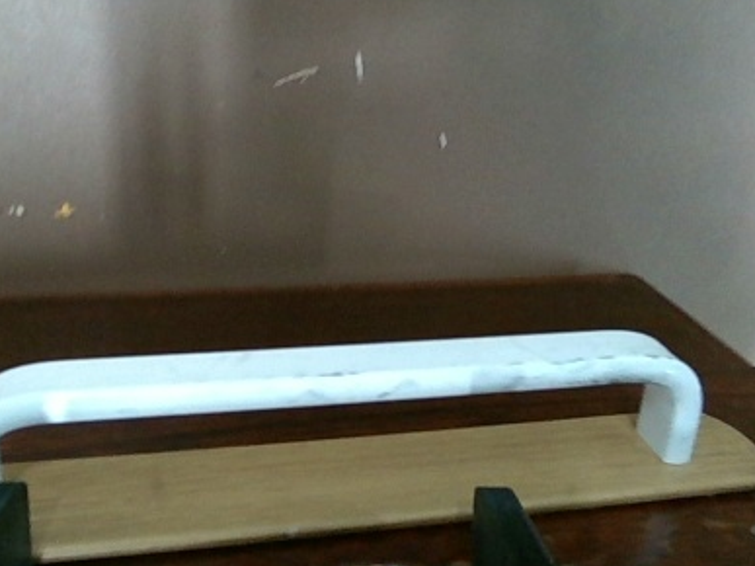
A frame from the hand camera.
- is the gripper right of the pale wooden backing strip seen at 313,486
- no
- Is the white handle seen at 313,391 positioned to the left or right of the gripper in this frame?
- right
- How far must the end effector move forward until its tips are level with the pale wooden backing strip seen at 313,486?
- about 0.011 metres
